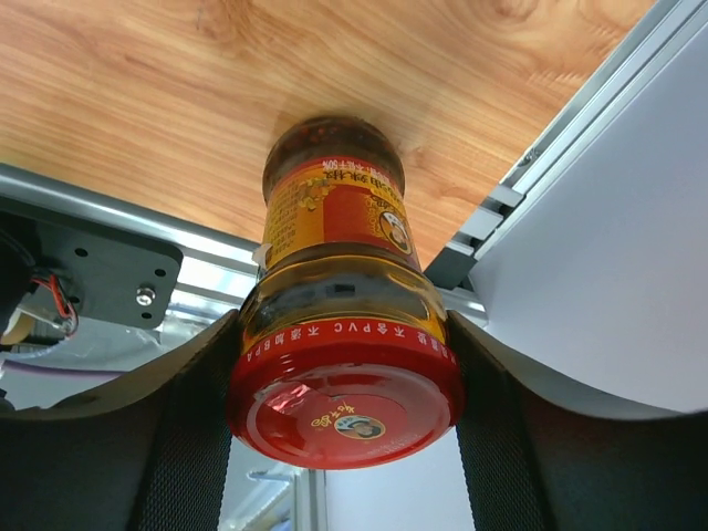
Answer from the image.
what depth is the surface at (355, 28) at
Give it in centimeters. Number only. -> 17.3
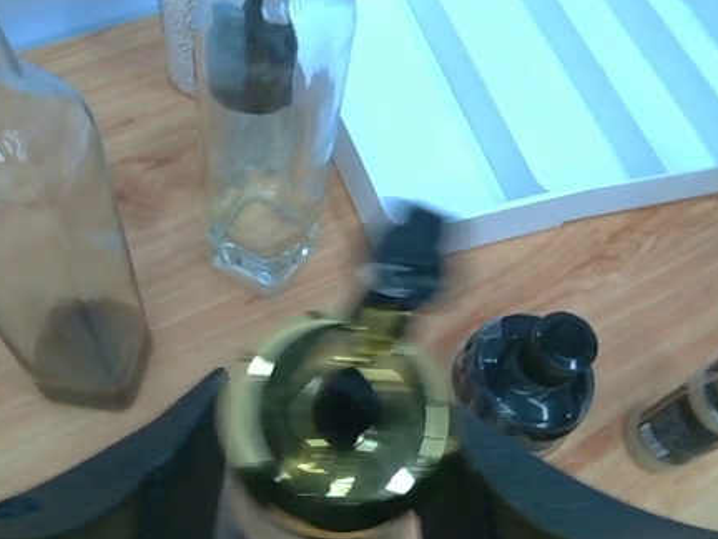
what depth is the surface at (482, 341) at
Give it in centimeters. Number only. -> 27.9
